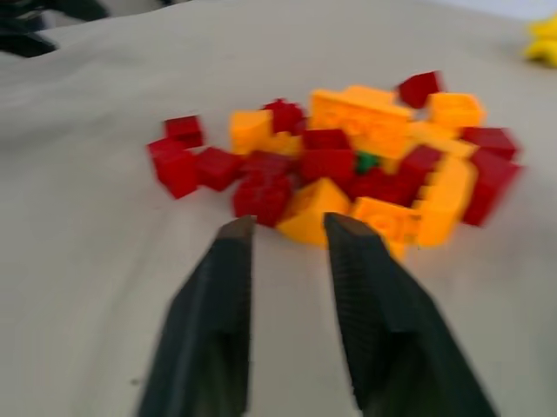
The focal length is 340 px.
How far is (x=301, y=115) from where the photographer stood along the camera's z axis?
0.277 m

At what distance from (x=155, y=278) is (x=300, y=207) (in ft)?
0.291

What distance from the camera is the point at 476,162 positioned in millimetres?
206

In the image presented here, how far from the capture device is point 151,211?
0.743 ft

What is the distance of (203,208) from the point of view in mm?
228

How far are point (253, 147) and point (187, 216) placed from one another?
0.071m

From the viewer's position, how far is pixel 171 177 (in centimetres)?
22.2

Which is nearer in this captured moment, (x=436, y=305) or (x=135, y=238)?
(x=436, y=305)

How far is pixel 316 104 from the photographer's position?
0.742ft

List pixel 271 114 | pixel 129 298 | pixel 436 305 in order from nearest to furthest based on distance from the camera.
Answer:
pixel 436 305
pixel 129 298
pixel 271 114

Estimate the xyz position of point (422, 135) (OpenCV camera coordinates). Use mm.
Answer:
(103, -50, 236)

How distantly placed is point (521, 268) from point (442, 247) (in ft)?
0.128

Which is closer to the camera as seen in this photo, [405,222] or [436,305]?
[436,305]

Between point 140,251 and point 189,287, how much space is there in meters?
0.147

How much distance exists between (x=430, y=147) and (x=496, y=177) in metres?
0.043

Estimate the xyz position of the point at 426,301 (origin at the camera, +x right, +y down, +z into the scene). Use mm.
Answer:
(29, 18, 64)

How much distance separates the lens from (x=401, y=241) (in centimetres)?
18.2

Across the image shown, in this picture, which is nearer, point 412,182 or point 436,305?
point 436,305

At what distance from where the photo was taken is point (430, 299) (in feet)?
0.211

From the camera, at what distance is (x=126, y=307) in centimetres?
17.1

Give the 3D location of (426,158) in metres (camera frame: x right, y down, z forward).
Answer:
(0.093, -0.030, 0.209)

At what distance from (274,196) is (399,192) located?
73mm

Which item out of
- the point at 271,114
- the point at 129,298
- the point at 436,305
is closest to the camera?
the point at 436,305
